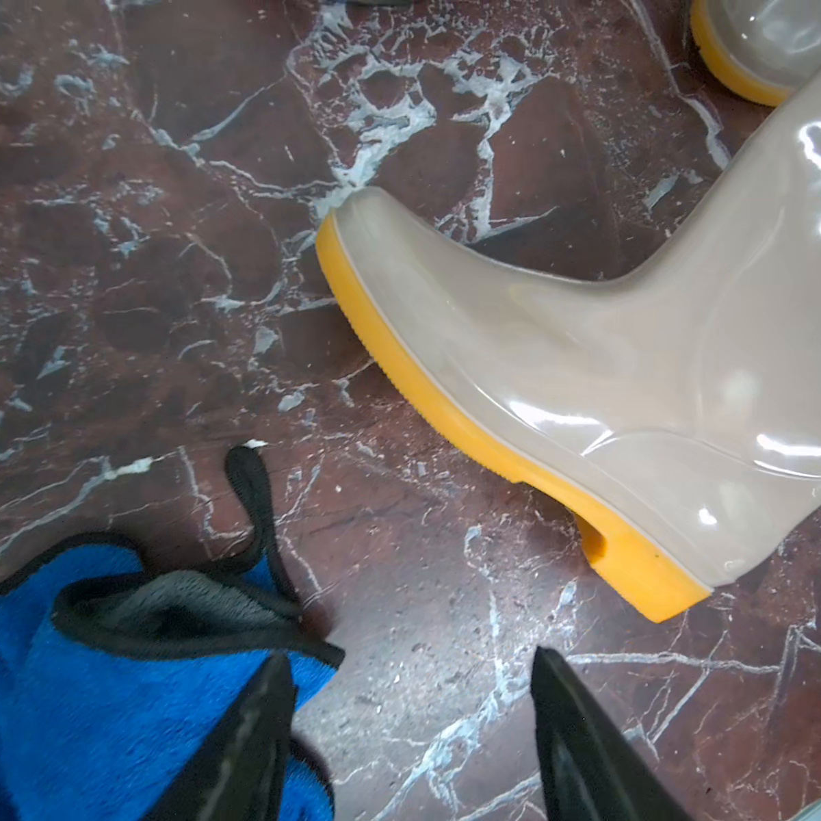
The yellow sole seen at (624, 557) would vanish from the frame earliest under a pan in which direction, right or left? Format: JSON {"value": "left"}
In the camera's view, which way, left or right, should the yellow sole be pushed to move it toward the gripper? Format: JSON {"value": "left"}
